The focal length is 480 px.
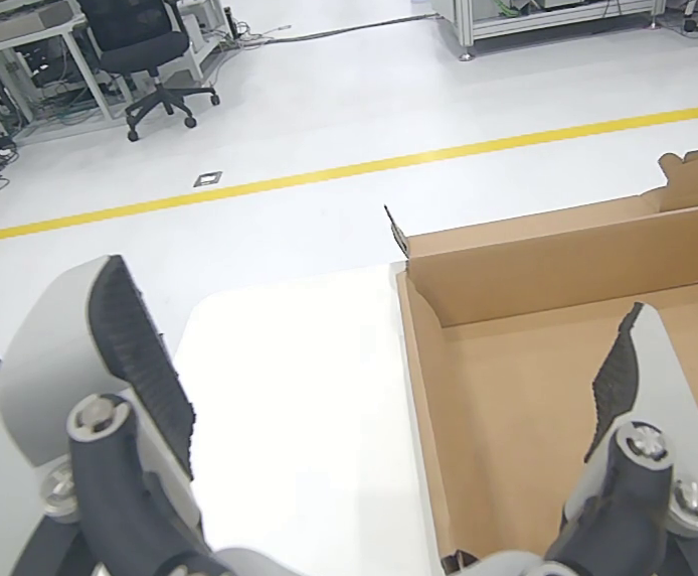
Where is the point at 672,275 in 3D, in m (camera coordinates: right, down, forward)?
(0.267, -0.010, 0.378)

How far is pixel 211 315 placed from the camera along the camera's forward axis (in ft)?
1.611

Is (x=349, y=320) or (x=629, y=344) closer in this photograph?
(x=629, y=344)

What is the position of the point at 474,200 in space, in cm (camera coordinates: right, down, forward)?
(48.0, -33.3, 181.7)

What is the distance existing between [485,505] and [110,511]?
0.842 ft

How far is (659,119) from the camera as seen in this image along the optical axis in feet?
6.555

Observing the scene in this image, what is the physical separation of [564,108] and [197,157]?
191.7 cm

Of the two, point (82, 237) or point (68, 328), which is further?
point (82, 237)

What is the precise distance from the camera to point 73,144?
3171 millimetres

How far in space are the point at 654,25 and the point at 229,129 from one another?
8.919ft

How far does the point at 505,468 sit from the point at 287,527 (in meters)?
0.148

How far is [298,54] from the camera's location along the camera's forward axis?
12.300 feet

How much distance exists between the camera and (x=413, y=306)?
13.82 inches

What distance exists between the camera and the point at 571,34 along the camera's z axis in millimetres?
2921

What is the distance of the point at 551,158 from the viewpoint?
1.919 metres

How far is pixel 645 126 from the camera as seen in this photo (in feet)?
6.441

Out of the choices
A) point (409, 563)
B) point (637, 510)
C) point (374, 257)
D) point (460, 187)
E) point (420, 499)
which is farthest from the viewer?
point (460, 187)

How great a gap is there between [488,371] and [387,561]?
15.2cm

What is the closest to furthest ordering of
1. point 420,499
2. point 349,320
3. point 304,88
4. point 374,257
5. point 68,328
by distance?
1. point 68,328
2. point 420,499
3. point 349,320
4. point 374,257
5. point 304,88

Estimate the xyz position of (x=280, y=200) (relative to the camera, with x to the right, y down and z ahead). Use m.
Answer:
(-0.298, -0.378, 2.109)

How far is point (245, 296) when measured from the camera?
503 mm

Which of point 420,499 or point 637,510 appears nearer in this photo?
point 637,510

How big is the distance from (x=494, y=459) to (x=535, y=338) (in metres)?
0.112
